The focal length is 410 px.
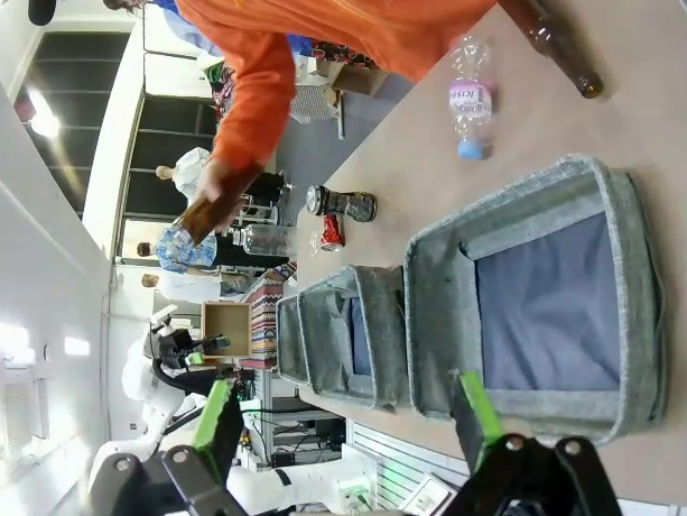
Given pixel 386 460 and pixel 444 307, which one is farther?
pixel 386 460

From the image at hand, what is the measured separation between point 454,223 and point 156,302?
6.313m

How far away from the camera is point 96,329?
16.253 ft

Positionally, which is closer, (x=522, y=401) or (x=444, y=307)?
(x=522, y=401)

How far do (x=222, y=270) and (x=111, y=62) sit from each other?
162.88 inches

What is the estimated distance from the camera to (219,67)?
2.490 m

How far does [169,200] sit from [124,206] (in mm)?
769

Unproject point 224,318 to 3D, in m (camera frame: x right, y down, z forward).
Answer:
(-0.862, 0.433, 2.808)

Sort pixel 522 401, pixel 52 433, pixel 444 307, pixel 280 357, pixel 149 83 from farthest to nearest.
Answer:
pixel 149 83, pixel 52 433, pixel 280 357, pixel 444 307, pixel 522 401

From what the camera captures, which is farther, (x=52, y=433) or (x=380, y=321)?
(x=52, y=433)

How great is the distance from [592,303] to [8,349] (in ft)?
11.148

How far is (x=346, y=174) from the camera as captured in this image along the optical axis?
0.935 m

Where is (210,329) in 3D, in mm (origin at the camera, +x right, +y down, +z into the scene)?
(-962, 510, 2759)

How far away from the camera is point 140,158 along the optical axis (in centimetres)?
598.0

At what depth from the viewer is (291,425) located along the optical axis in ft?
8.258

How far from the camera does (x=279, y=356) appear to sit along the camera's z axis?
3.631 ft

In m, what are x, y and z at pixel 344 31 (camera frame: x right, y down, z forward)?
(0.003, -0.369, 0.587)

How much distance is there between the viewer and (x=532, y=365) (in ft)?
1.261

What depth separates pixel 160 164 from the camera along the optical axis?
20.114 feet

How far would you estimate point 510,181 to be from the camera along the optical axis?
0.445m

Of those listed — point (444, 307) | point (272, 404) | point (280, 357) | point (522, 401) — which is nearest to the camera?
point (522, 401)

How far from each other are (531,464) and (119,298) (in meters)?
6.638

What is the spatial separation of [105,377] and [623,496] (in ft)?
21.482
